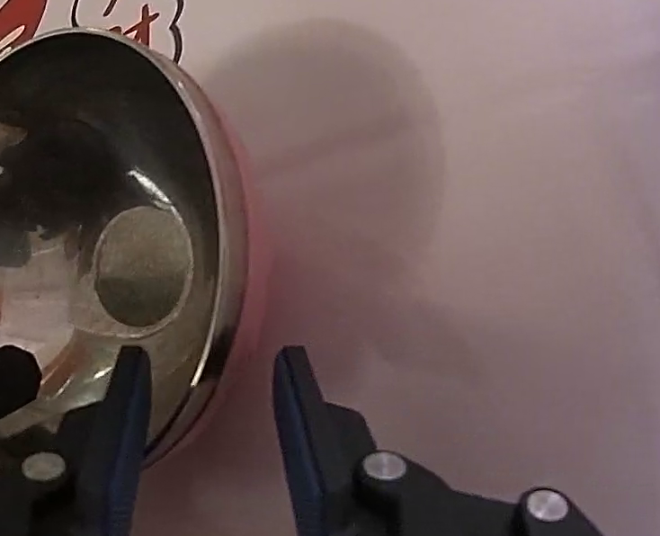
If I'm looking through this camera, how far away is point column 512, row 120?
6.3 inches.
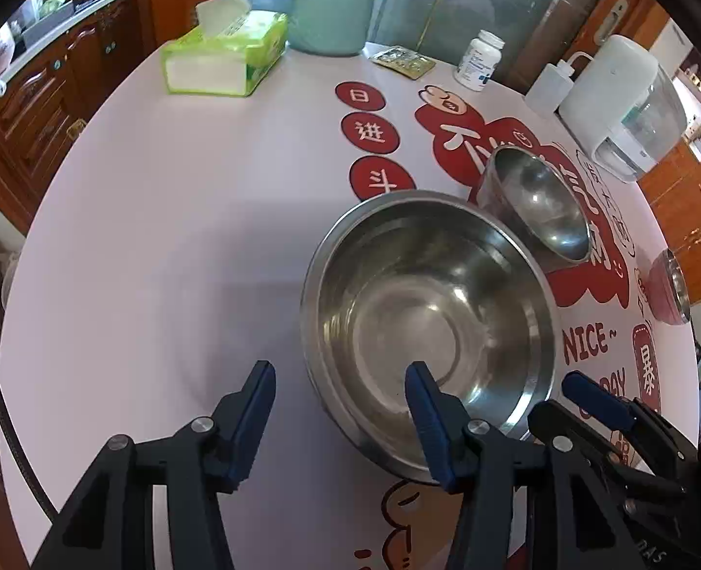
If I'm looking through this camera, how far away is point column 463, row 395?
6.7 inches.
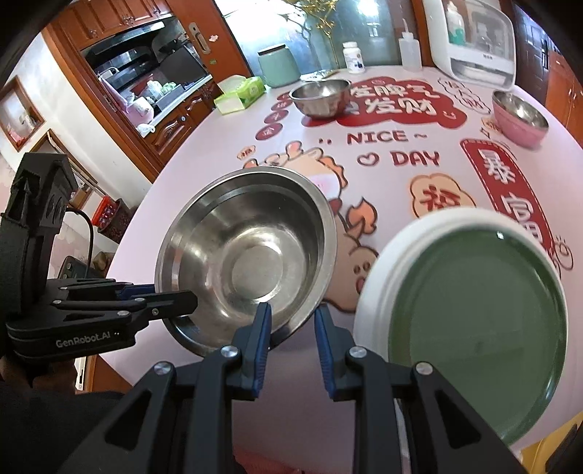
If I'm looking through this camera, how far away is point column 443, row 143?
9.5 inches.
